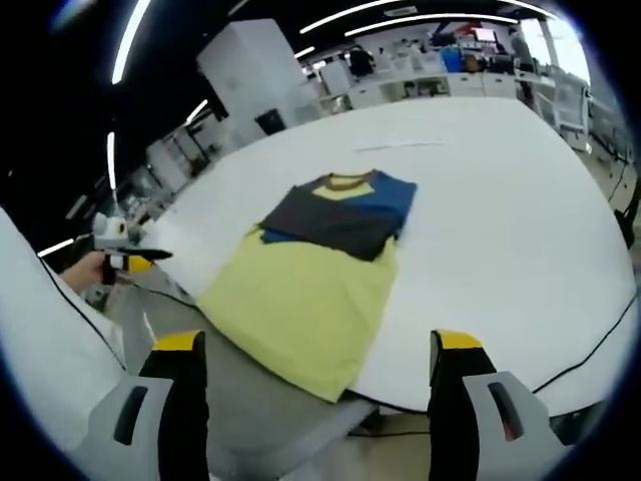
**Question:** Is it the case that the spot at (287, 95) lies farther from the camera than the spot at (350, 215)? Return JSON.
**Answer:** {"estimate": true}

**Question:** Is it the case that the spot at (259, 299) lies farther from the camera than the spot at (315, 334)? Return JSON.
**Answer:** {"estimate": true}

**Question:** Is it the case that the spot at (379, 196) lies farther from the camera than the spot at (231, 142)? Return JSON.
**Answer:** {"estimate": false}

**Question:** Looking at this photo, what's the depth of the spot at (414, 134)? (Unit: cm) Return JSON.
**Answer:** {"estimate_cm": 53.3}

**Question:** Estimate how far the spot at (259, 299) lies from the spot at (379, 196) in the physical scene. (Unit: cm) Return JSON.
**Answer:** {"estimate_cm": 28.5}

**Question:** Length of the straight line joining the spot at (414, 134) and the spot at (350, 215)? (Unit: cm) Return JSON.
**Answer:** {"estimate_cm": 38.8}

